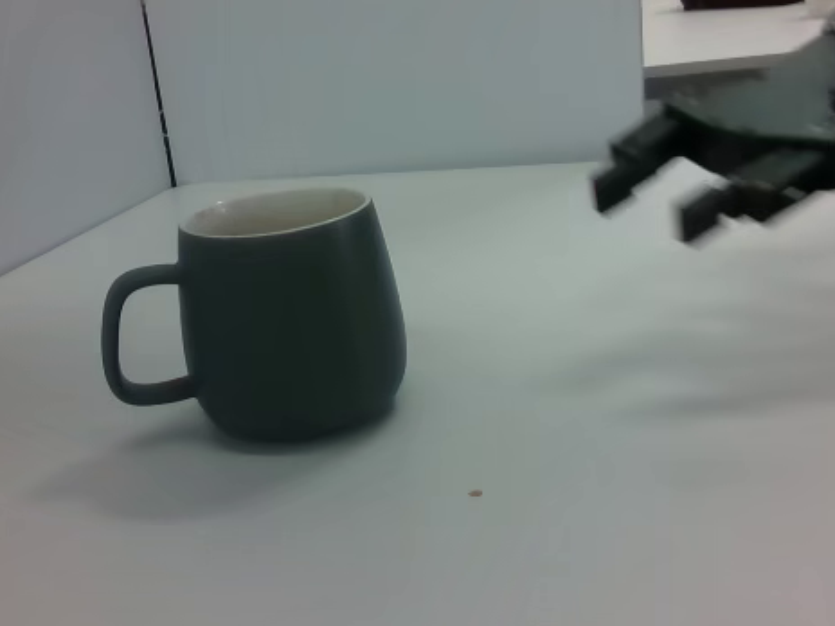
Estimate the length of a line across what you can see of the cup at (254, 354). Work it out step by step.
Physical size ≈ 10.4 cm
Opposite edges: (229, 202), (269, 440)
Size in pixels = √((269 − 229)² + (440 − 202)²) = 241 px
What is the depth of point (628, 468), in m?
0.382
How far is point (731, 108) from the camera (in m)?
0.453
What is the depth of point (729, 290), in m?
0.538
